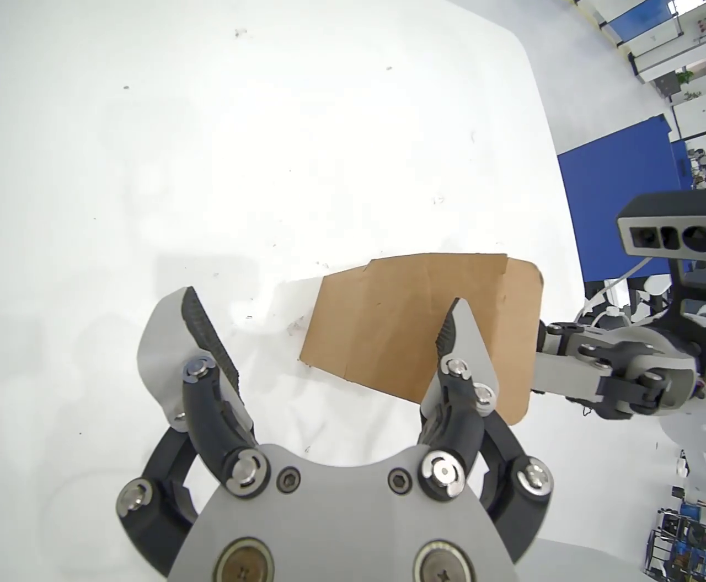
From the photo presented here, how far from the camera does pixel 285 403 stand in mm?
220

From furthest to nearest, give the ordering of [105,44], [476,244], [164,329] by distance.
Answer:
[476,244]
[105,44]
[164,329]

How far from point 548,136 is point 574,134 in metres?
2.899

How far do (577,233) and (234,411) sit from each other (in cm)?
162.0

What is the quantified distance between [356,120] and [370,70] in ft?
0.245

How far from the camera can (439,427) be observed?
74mm

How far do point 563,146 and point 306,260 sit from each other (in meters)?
3.141

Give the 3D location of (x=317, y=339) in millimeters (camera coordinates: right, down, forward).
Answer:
(-21, 34, 214)

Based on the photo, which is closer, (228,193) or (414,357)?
(414,357)

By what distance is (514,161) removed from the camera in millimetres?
436

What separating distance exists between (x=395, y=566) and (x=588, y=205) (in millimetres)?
1611

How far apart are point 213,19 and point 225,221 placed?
183 millimetres

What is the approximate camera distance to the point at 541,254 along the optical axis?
464mm

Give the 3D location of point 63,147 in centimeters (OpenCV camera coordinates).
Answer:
(-18.4, -9.8, 15.7)

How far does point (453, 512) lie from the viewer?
0.173 ft

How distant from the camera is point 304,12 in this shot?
0.254m

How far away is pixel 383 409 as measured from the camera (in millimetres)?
270

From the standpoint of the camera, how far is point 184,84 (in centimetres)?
19.7

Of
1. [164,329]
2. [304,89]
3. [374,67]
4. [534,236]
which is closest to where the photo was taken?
[164,329]

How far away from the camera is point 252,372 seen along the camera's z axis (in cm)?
20.9

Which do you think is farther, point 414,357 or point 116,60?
point 116,60

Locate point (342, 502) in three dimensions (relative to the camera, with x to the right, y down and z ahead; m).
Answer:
(0.000, 0.043, 0.054)
